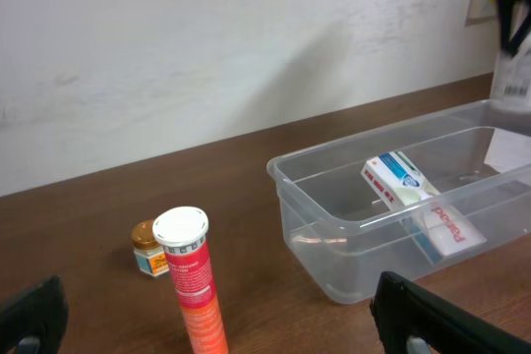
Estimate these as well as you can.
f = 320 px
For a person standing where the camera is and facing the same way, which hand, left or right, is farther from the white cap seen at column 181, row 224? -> right
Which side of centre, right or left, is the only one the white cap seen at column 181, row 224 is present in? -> left
